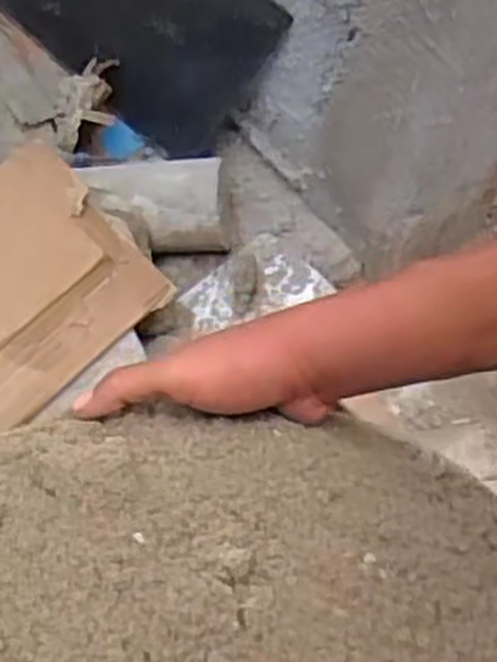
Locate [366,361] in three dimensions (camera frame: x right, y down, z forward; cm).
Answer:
(5.8, 1.3, 48.4)

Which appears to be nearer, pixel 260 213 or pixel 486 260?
pixel 486 260

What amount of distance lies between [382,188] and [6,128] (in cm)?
62.6

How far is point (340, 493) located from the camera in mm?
493

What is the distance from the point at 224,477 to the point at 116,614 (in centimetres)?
8.8

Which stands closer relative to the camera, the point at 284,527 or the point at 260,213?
the point at 284,527

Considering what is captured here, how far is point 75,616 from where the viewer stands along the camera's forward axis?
427 millimetres

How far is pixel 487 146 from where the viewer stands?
3.873ft

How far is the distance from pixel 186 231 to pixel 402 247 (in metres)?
0.32

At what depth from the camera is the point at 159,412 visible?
511 mm

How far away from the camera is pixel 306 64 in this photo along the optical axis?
1249 mm

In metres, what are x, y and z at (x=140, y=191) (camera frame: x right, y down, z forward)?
(-0.164, -0.212, 1.391)

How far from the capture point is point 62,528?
457 millimetres

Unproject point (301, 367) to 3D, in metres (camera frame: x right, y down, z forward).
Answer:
(0.026, 0.017, 0.482)

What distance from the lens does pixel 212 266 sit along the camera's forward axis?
57.89 inches

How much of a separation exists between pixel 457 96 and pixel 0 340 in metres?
0.65

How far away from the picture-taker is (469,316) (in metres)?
0.47

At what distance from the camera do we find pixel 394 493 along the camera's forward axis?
0.51m

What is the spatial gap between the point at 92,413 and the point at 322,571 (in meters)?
0.14

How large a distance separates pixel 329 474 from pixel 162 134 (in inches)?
44.53
